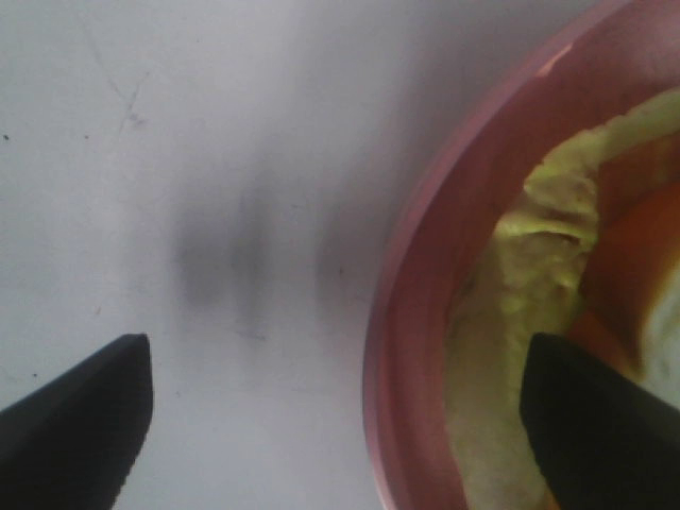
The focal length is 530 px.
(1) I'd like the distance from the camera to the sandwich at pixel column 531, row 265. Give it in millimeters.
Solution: It's roughly 137 millimeters from the lens.
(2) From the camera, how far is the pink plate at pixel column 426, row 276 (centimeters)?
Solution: 14.5 centimeters, roughly.
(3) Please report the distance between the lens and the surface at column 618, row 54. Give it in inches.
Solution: Depth: 5.2 inches.
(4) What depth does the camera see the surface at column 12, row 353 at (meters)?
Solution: 0.152 meters, roughly.
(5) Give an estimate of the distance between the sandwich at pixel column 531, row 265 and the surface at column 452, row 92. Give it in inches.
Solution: Around 2.0 inches, point to point.
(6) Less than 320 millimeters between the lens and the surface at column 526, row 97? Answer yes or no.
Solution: yes
